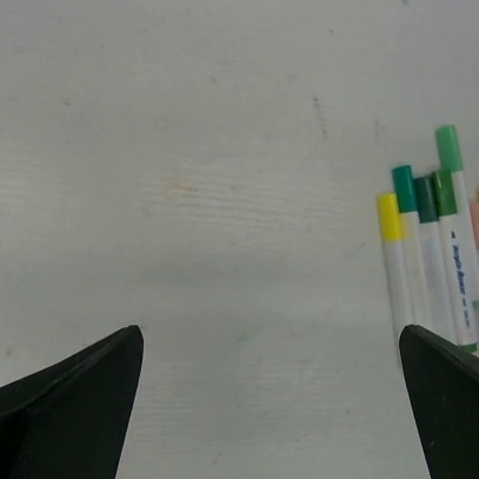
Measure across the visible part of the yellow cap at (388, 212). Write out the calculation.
Actual size ≈ 3.1 cm
Opposite edges: (385, 193), (393, 240)
Size in the image = √((393 − 385)² + (240 − 193)²) = 48 px
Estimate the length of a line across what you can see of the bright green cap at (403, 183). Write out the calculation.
Actual size ≈ 3.0 cm
Opposite edges: (400, 166), (409, 211)
Size in the image = √((409 − 400)² + (211 − 166)²) = 46 px
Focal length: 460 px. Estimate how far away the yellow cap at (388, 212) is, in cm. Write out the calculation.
Depth = focal length × actual size ÷ size in the image = 460 × 3.1 ÷ 48 = 29.7 cm
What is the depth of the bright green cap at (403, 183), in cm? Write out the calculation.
Depth = focal length × actual size ÷ size in the image = 460 × 3.0 ÷ 46 = 30.0 cm
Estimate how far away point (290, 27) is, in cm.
29.4
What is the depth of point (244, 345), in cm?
29.6
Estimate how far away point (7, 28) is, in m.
0.271
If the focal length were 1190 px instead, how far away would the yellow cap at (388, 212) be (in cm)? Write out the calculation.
Depth = focal length × actual size ÷ size in the image = 1190 × 3.1 ÷ 48 = 76.9 cm
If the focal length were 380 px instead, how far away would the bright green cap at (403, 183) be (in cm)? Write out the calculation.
Depth = focal length × actual size ÷ size in the image = 380 × 3.0 ÷ 46 = 24.8 cm
